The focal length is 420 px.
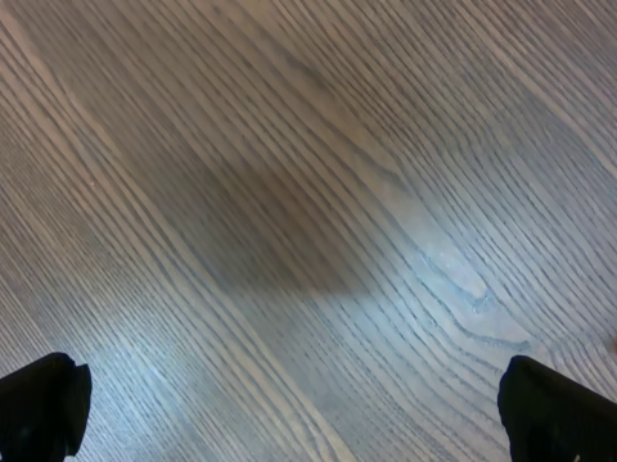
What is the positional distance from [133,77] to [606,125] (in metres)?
0.268

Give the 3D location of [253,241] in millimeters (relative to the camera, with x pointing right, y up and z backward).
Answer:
(-33, -7, -247)

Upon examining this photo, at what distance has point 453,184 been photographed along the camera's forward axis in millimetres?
240

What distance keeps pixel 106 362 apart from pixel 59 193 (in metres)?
0.111

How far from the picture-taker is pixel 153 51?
241 mm

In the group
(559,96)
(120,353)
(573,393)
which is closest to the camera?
(573,393)

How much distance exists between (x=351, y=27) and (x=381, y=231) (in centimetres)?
11.6

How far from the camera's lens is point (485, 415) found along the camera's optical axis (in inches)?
9.82

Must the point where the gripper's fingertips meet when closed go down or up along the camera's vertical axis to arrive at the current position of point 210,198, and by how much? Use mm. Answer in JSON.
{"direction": "up", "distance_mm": 54}

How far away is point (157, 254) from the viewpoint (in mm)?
250

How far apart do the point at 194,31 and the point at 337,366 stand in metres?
0.215

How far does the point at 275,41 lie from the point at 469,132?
0.121 metres

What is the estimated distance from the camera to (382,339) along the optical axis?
0.249m

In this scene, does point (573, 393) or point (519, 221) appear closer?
point (573, 393)

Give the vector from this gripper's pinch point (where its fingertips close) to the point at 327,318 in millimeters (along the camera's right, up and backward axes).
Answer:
(18, -18, -154)

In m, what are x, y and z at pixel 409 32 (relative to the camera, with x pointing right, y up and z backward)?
(0.056, 0.110, -0.235)

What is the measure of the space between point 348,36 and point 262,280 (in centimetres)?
14.8

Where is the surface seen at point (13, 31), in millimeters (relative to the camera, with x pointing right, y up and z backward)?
(-182, 123, -244)

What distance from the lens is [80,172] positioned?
0.248 meters

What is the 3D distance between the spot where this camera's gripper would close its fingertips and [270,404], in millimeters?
176

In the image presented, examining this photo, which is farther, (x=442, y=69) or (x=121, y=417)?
(x=121, y=417)

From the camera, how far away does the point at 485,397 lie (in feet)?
0.816

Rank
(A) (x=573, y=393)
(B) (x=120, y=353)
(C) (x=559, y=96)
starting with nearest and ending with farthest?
(A) (x=573, y=393) → (C) (x=559, y=96) → (B) (x=120, y=353)

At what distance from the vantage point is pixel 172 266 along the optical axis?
25.0cm

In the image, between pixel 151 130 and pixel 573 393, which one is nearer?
pixel 573 393

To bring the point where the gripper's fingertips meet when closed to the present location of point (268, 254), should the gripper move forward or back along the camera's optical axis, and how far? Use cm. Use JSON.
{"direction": "forward", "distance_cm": 15.3}

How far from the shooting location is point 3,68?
24.6 cm
